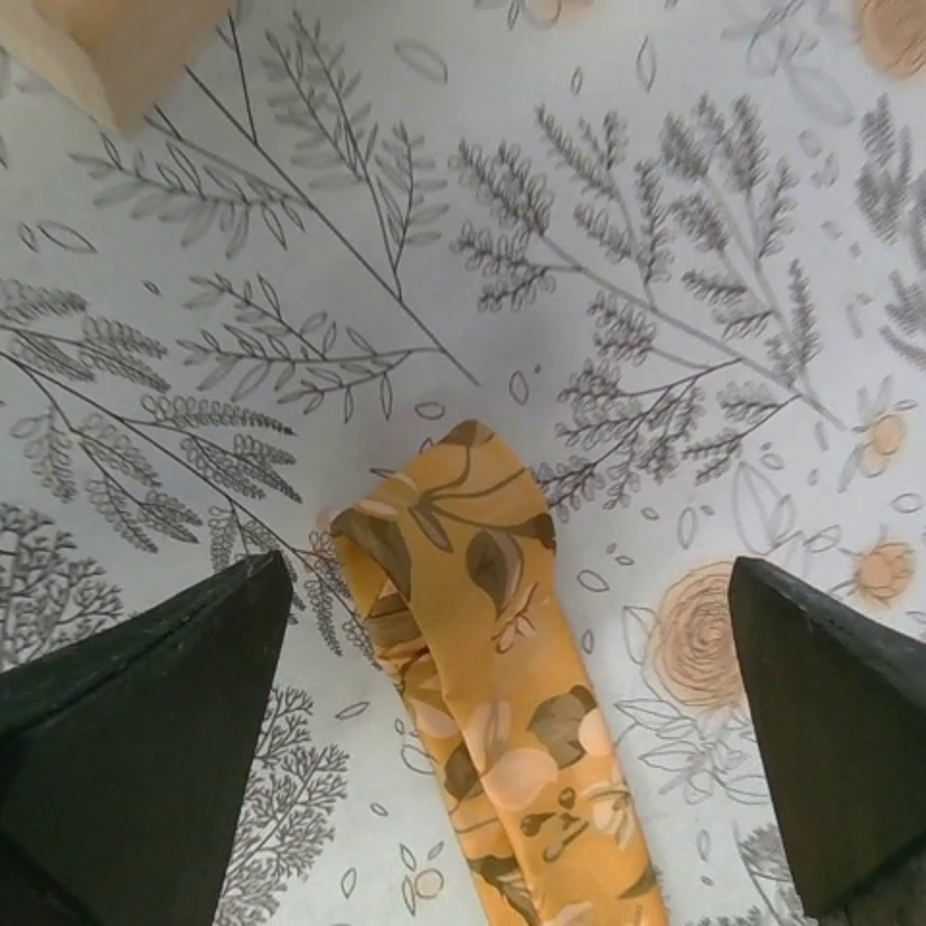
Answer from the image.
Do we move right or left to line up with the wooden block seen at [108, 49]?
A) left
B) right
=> A
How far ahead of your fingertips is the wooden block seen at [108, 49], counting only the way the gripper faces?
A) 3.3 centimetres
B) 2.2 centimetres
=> A
